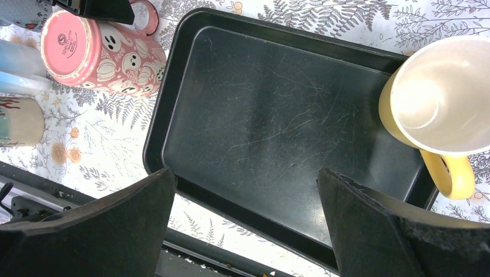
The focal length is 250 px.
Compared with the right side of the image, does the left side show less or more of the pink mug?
More.
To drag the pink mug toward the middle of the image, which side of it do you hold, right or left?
Right.
